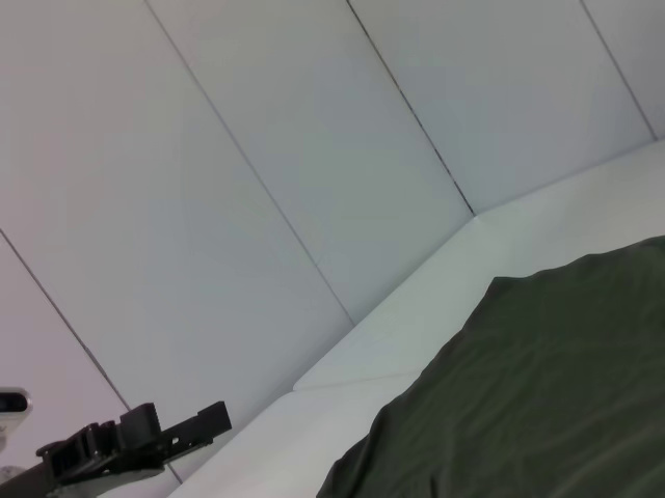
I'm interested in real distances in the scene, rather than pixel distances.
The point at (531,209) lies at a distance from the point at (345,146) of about 35.7 cm.
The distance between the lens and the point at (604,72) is 98.2 cm.
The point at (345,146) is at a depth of 118.7 cm.
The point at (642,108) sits 96.9 cm from the camera.
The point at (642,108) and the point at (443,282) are 40.2 cm apart.
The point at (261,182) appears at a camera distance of 108.8 cm.
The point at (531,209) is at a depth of 108.9 cm.
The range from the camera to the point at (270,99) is 113.1 cm.
